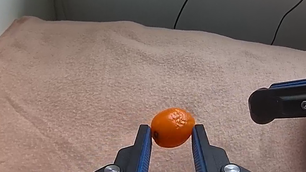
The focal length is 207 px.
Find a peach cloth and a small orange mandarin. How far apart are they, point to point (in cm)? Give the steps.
Peach cloth: pixel (75, 83), depth ≈ 18.2 cm
Small orange mandarin: pixel (172, 127), depth ≈ 11.7 cm
Difference in the image plane ≈ 9.5 cm
Depth difference = 18.2 - 11.7 = 6.5 cm
Straight-line distance = √(difference in the image plane² + depth difference²) = √(9.5² + 6.5²) = 11.5 cm
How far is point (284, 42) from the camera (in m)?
0.461
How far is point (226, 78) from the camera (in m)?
0.222
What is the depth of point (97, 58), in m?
0.210
